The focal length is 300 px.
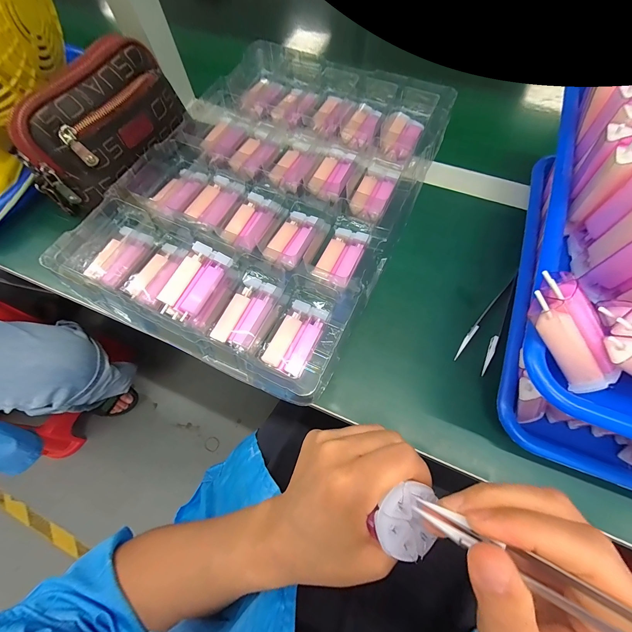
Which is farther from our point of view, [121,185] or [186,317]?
[121,185]

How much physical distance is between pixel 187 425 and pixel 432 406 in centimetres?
95.0

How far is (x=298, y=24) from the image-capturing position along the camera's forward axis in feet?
6.756

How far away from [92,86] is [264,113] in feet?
0.629

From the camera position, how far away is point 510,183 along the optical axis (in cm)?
34.2

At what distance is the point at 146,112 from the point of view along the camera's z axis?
12.82 inches

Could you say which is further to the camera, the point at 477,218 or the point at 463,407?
the point at 477,218

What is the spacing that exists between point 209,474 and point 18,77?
53.1 cm

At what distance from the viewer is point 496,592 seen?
113 mm

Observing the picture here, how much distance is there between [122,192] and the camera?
0.314 meters

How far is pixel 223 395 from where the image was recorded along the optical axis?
961 millimetres

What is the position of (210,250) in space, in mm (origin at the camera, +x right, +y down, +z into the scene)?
(-102, -63, 285)

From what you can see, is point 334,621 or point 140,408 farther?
point 140,408

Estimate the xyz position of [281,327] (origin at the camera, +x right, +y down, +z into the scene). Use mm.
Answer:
(-32, 10, 273)

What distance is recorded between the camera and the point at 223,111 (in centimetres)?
39.6

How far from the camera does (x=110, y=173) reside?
0.327 metres

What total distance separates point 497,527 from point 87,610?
269 millimetres

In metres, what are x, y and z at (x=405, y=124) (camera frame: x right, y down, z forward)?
(0.116, -0.248, 0.383)

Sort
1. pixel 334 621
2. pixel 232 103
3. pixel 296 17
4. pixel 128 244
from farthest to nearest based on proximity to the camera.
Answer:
pixel 296 17
pixel 232 103
pixel 128 244
pixel 334 621

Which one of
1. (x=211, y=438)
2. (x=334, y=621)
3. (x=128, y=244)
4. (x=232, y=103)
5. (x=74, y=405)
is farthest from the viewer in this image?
(x=211, y=438)

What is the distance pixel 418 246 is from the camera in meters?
0.330

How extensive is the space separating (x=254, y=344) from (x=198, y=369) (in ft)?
2.624

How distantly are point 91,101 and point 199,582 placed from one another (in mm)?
423
